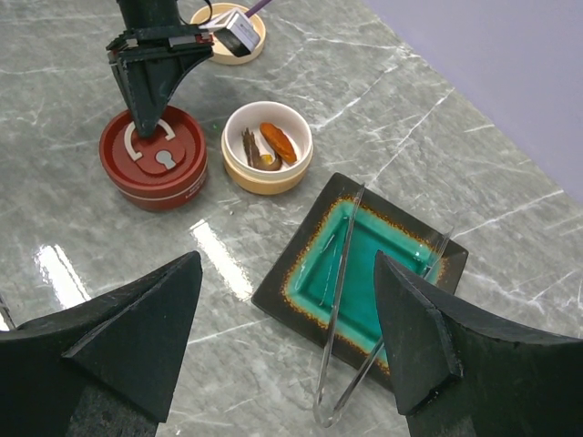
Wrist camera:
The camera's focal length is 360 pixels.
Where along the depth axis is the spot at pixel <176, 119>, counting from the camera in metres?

0.429

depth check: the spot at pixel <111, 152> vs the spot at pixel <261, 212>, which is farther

spot at pixel <261, 212>

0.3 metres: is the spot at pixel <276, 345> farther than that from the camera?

yes

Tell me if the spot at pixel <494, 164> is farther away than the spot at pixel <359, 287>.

yes

